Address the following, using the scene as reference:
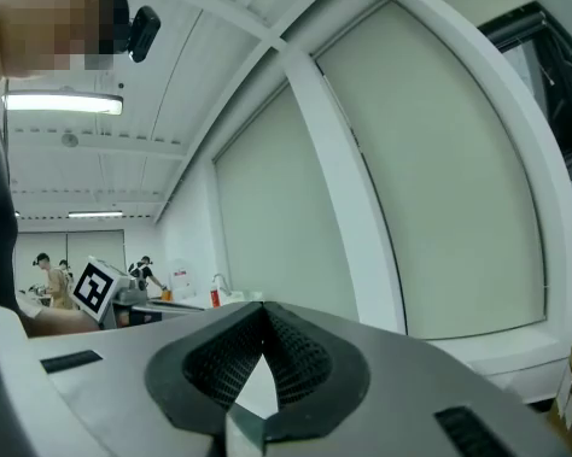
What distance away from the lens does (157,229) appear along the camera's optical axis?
15.109ft

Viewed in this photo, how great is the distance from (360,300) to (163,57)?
2.425 m

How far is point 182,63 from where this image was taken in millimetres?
1132

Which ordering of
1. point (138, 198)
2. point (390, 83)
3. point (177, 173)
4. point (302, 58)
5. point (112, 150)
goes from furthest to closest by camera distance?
point (138, 198) → point (177, 173) → point (112, 150) → point (302, 58) → point (390, 83)

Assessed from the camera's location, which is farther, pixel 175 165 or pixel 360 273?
pixel 175 165

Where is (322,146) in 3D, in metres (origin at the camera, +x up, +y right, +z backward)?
(0.512, 0.240, -1.083)

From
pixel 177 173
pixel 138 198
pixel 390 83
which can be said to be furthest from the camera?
pixel 138 198

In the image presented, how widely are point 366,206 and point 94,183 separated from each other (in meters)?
4.289

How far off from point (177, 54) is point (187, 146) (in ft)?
4.579

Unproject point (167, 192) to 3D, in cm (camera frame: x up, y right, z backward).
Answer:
(75.1, -251.1, -332.5)

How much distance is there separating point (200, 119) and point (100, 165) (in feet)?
6.342

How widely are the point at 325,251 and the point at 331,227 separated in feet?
0.588

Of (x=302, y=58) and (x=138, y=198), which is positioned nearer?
(x=302, y=58)

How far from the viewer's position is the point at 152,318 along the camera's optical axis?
19.0 centimetres

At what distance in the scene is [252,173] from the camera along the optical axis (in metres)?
1.807

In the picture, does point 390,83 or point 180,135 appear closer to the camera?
point 390,83

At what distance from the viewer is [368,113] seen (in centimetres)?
100.6

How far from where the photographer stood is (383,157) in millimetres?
995

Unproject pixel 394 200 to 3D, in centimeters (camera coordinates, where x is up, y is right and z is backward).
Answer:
(15.1, 62.3, -98.1)

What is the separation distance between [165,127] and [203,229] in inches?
58.31

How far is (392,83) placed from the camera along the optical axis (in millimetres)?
863

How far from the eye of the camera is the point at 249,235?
1.901m

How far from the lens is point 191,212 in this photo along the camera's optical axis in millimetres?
2651
